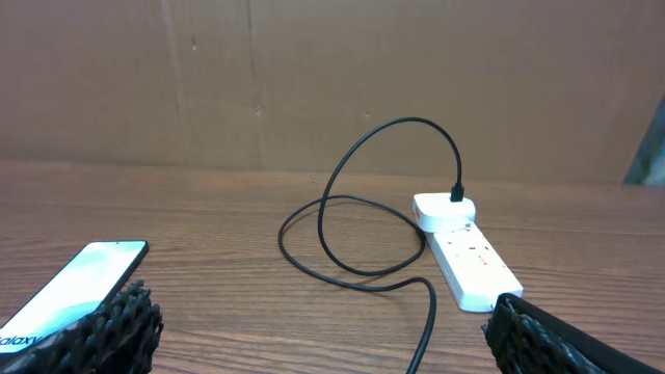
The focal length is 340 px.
Prompt: When you look at this photo, can you tell me which of the two, the spot at (483,92) or the spot at (593,224), is positioned farther away from the camera that took it? Return JSON.
Response: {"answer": "spot at (483,92)"}

Prompt: When you look at this photo, can you tell me which of the two, the spot at (584,149) or the spot at (353,239), is positioned farther away from the camera that took it? Return JSON.
Response: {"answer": "spot at (584,149)"}

Prompt: When you look at this photo, can you tell me which of the two, the spot at (642,27) or the spot at (233,264), is positioned farther away from the camera that took it? Return JSON.
Response: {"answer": "spot at (642,27)"}

Prompt: Please report the distance between the lens and the spot at (47,216). Use centimetres. Round it. Return JSON.
Response: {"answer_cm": 49}

Prompt: What distance separates the spot at (483,92) from the spot at (47,216) in centimetres? Round it. Return JSON.
Response: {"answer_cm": 69}

Prompt: Please estimate how far the spot at (642,27) lies from the spot at (593,224). Use centimetres. Round it. Return JSON.
Response: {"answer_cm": 29}

Prompt: What's the 3D distance the spot at (353,239) to the spot at (233,264) in centimetres? Round it. Return JSON.
Response: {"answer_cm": 15}

